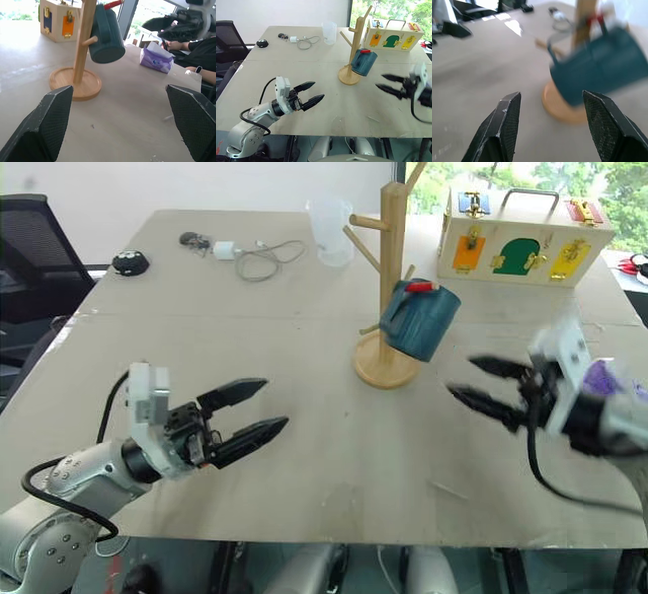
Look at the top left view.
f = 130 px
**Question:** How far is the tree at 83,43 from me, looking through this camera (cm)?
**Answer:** 25.1

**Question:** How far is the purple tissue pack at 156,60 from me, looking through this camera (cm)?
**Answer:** 50.5

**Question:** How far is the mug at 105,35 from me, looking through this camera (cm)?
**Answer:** 23.1

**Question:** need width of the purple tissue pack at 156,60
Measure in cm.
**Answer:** 8.6

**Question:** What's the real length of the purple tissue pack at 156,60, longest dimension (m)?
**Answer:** 0.133

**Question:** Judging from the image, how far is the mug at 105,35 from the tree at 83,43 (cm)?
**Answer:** 4.7

